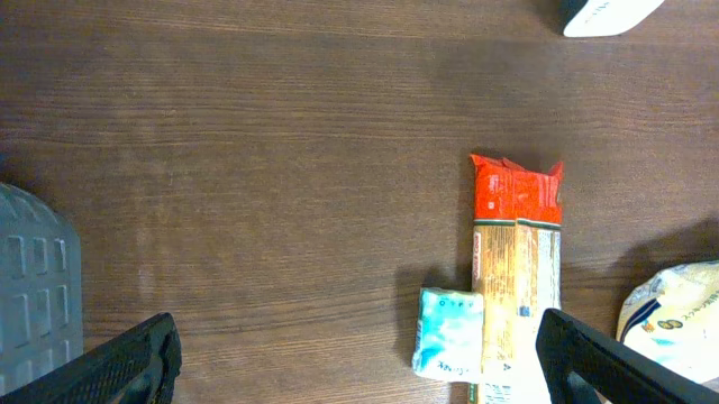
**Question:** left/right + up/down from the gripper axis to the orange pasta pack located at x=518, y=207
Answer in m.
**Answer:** Right 0.143 m, then down 0.077 m.

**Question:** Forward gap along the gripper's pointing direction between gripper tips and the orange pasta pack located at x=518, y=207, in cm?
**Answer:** 22.5 cm.

